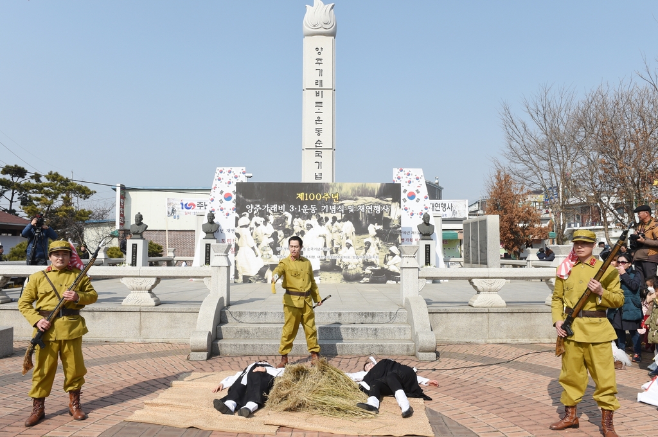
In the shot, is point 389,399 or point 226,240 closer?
point 389,399

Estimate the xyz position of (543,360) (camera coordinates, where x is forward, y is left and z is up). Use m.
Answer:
(7.98, -3.55, -2.36)

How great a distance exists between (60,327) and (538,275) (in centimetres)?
800

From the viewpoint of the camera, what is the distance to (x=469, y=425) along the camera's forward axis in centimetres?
509

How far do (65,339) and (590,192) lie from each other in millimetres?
21740

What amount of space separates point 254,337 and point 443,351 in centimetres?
340

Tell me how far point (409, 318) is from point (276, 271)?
2.99 meters

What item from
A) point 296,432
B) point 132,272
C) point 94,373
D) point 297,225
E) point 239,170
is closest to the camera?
point 296,432

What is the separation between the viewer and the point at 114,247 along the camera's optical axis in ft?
84.1

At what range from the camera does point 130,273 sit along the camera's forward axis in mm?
9422

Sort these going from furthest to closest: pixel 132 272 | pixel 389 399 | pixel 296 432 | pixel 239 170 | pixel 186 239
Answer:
1. pixel 186 239
2. pixel 239 170
3. pixel 132 272
4. pixel 389 399
5. pixel 296 432

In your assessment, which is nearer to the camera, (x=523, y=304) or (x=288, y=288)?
(x=288, y=288)

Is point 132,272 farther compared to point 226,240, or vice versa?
point 226,240

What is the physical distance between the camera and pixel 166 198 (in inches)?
1522

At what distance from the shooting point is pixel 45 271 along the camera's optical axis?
5.32 m

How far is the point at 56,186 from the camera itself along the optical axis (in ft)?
115

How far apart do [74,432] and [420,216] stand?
606 inches

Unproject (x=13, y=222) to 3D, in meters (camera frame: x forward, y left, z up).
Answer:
(31.81, 20.81, -0.23)

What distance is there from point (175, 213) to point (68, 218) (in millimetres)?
7835

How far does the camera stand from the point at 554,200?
2884cm

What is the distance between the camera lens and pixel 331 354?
8250mm

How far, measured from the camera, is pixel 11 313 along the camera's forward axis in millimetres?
9555

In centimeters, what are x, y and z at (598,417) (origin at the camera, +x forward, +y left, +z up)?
(529, -296, -218)
